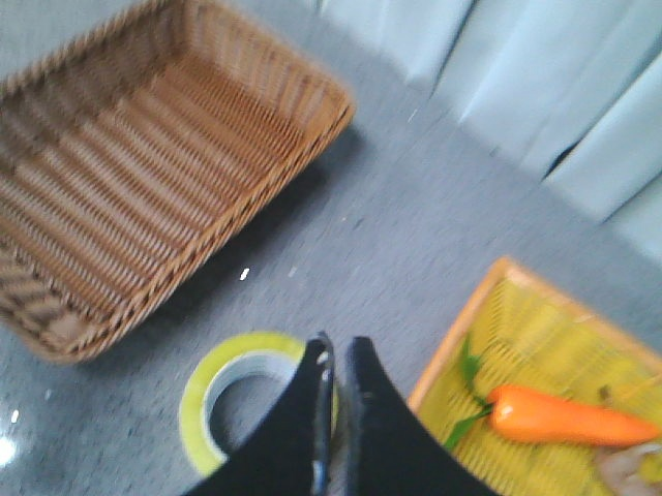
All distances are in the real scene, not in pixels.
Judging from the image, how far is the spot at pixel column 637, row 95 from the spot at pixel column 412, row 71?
24.6 cm
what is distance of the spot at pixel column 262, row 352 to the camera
38.5 cm
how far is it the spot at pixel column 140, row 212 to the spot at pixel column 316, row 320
18.3 cm
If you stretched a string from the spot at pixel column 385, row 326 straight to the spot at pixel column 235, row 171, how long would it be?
20.4 cm
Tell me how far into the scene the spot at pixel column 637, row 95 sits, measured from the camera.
42.7 cm
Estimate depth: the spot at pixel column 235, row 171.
48.8 cm
